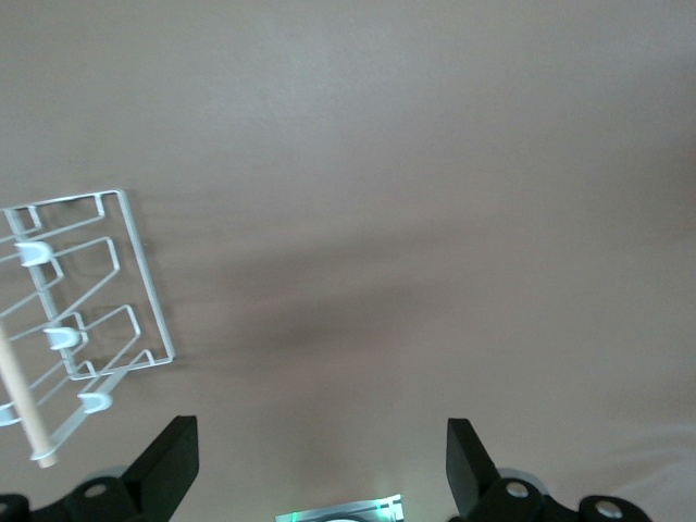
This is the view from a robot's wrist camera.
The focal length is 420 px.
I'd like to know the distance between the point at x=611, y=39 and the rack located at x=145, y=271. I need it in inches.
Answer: 24.6 inches
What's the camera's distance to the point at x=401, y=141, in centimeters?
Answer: 50.4 centimeters
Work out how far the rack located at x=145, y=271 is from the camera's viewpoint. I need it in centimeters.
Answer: 52.3 centimeters
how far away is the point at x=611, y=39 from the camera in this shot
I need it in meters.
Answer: 0.489 meters
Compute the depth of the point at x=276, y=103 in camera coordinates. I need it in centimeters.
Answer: 48.2 centimeters
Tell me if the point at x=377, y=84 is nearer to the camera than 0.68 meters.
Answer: yes
